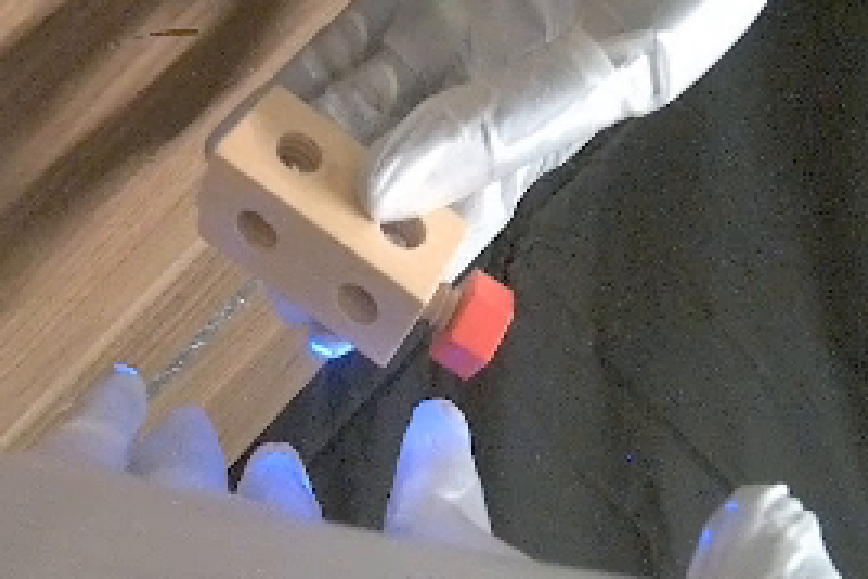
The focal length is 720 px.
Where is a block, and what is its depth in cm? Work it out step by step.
Location: (326, 216)
Opposite edges: (215, 144), (431, 302)
Size in pixels = √((431 - 215)² + (302 - 144)²) = 268 px
Real size ≈ 7.0 cm
Depth = focal length × real size / size in pixels = 720 × 7.0 / 268 = 18.8 cm
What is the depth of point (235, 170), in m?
0.194
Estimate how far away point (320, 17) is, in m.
0.306
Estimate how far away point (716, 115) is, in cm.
75.4
